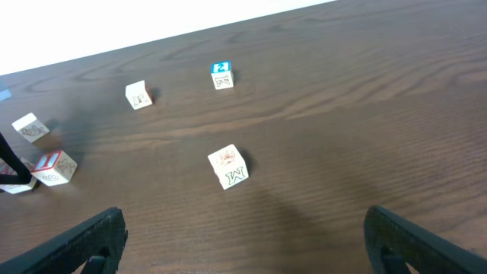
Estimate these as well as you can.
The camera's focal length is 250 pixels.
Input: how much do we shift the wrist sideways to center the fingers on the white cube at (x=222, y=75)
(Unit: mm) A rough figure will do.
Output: 30 millimetres to the left
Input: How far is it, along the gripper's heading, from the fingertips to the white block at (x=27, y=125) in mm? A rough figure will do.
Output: 264 millimetres
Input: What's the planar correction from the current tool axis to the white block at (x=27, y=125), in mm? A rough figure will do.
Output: 321 millimetres to the left, then 67 millimetres down
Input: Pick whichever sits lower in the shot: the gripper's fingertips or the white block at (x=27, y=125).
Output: the gripper's fingertips
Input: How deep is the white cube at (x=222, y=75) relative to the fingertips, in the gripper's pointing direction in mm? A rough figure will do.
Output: 304 millimetres
